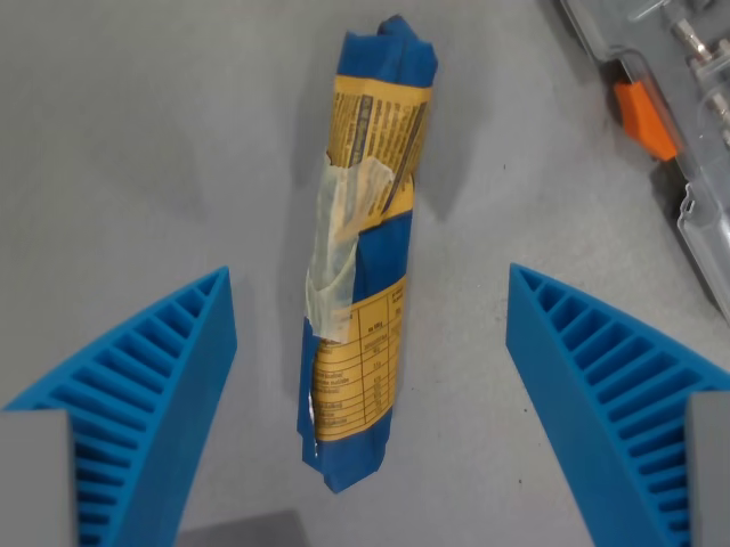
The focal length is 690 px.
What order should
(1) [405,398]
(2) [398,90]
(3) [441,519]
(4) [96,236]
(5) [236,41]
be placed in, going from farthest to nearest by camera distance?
(3) [441,519], (1) [405,398], (4) [96,236], (5) [236,41], (2) [398,90]

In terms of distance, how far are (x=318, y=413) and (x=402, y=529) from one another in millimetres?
89

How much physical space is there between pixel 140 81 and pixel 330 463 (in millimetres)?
137

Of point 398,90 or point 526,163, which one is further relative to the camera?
point 526,163

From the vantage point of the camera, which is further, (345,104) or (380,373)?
(380,373)

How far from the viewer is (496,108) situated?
0.727 ft

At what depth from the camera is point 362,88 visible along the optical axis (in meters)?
0.18

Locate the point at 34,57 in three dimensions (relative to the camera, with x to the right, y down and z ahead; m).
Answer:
(-0.103, -0.069, 0.214)

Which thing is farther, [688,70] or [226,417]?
[226,417]

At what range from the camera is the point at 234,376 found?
0.26 m

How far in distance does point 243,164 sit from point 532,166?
0.10 meters

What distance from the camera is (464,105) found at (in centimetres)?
22.1

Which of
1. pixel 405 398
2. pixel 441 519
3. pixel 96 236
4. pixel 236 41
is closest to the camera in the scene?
pixel 236 41

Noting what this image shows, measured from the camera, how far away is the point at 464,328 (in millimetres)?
251

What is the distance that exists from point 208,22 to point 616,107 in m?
0.13

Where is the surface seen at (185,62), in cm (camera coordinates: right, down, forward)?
(-5.7, -6.8, 21.5)

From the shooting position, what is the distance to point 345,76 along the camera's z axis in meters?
0.19

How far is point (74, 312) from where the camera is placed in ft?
0.81

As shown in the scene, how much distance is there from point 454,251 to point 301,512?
0.413 ft

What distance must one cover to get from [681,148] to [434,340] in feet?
0.34

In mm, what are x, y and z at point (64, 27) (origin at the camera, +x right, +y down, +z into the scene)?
(-92, -77, 211)

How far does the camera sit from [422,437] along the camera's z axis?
26.8 cm

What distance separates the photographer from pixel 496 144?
226mm
